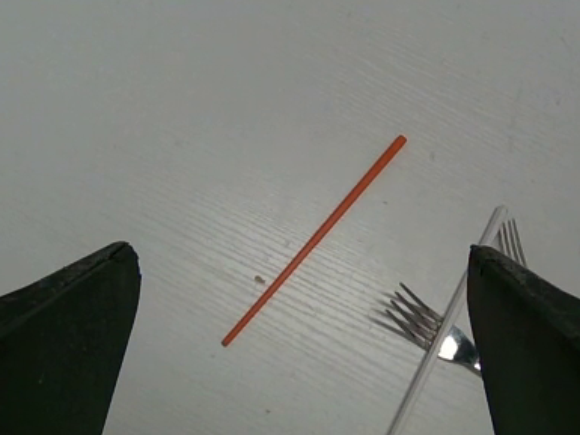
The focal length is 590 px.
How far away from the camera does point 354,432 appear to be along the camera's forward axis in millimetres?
364

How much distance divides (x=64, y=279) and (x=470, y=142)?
1.190 ft

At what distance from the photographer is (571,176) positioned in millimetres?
432

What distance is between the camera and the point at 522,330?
106 millimetres

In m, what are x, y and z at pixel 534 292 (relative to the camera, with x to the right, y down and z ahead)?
(0.044, 0.014, 0.105)

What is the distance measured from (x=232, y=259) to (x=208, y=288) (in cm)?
2.3

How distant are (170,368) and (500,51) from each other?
336 millimetres

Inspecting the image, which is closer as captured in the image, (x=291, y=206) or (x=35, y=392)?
(x=35, y=392)

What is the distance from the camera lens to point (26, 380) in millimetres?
97

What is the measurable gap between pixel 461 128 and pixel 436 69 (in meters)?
0.050

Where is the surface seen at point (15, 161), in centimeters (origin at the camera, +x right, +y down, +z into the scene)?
(-17.2, -3.5, 37.9)

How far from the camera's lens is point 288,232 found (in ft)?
1.283

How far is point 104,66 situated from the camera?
1.322ft

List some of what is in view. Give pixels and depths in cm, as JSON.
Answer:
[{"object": "silver fork", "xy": [421, 318], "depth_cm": 38.8}, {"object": "red chopstick", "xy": [314, 240], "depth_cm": 39.0}, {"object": "pale chopstick", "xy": [427, 366], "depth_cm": 38.0}]

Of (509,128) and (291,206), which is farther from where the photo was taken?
(509,128)

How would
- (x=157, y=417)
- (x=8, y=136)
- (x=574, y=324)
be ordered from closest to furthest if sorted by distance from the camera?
(x=574, y=324) → (x=157, y=417) → (x=8, y=136)

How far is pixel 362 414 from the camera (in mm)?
368

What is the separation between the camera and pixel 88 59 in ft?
1.323
